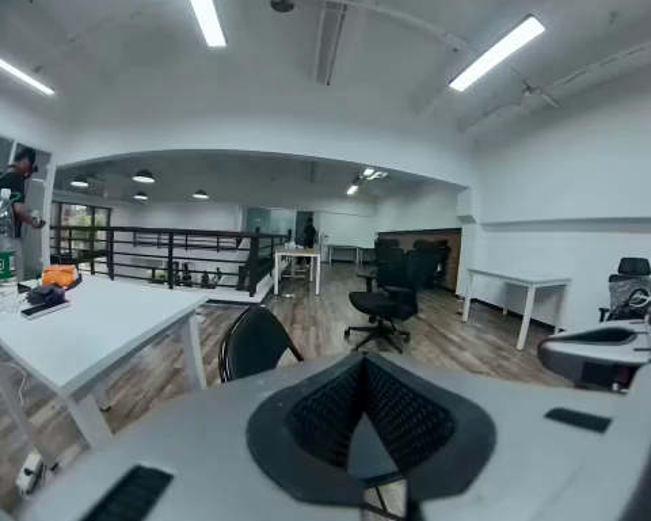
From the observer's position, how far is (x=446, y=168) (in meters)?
2.899

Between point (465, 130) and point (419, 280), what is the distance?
10.213 feet

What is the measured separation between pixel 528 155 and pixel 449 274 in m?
2.696

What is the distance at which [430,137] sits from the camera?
2.840 metres

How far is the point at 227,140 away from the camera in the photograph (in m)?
2.682

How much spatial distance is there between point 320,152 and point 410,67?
181.4 cm

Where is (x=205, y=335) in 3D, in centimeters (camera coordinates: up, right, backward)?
(-75.1, -121.6, -191.5)

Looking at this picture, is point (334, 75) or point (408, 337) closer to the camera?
point (408, 337)

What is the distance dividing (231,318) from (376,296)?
1739 mm

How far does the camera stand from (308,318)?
2.563 meters

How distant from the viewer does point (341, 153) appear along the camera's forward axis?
9.182 feet

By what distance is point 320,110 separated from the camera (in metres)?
2.695

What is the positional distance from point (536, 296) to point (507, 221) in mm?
1221

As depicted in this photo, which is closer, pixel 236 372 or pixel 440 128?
pixel 236 372

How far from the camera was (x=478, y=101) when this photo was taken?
209.7 cm

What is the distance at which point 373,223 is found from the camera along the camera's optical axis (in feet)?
18.740

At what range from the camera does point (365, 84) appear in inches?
101.21

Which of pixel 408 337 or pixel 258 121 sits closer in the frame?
pixel 408 337

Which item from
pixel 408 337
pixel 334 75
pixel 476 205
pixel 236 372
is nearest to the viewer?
pixel 236 372

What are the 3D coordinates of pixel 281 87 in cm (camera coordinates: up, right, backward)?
(263.3, -77.6, -258.5)

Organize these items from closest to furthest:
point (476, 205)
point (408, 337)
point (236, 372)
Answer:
point (236, 372), point (408, 337), point (476, 205)

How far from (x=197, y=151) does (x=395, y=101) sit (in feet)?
10.722

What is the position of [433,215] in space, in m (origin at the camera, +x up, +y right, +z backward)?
(1.098, 2.574, -4.410)
